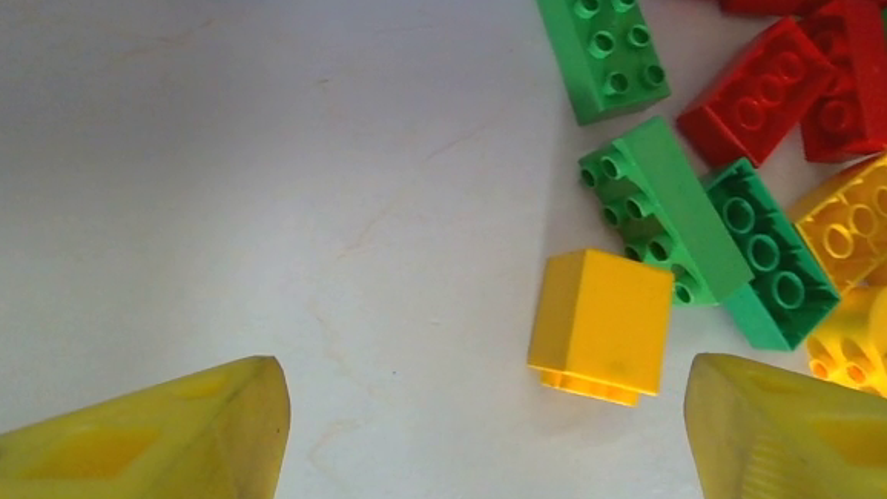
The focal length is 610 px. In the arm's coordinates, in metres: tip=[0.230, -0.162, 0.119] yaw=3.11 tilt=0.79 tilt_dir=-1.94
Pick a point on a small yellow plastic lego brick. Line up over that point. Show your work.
Small yellow plastic lego brick: at (603, 307)
Going straight down, the gripper lands at: (381, 363)
Offset right in the picture ≈ 0.062 m
Offset up in the picture ≈ 0.016 m
Picture right, in the arm's axes = (cos(yaw), sin(yaw)) = (cos(3.11), sin(3.11)) = (-1.000, 0.032)
Picture up, in the arm's axes = (-sin(yaw), cos(yaw)) = (-0.032, -1.000)
Move = offset right × picture right + offset up × picture up = 0.062 × (-1.000, 0.032) + 0.016 × (-0.032, -1.000) = (-0.063, -0.014) m
Target = tip + move = (0.230, -0.162) + (-0.063, -0.014) = (0.167, -0.176) m
Length of the move = √((-0.063)² + (-0.014)²) = 0.065 m
Lined up already (within 0.02 m)? 0.065 ≥ 0.02, so no
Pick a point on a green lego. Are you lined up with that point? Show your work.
Green lego: at (596, 28)
Going straight down, the gripper lands at: (381, 363)
Offset right in the picture ≈ 0.071 m
Offset up in the picture ≈ 0.117 m
Picture right, in the arm's axes = (cos(yaw), sin(yaw)) = (cos(3.11), sin(3.11)) = (-1.000, 0.032)
Picture up, in the arm's axes = (-sin(yaw), cos(yaw)) = (-0.032, -1.000)
Move = offset right × picture right + offset up × picture up = 0.071 × (-1.000, 0.032) + 0.117 × (-0.032, -1.000) = (-0.075, -0.115) m
Target = tip + move = (0.230, -0.162) + (-0.075, -0.115) = (0.155, -0.277) m
Length of the move = √((-0.075)² + (-0.115)²) = 0.137 m
Lined up (within 0.02 m)? 0.137 ≥ 0.02, so no
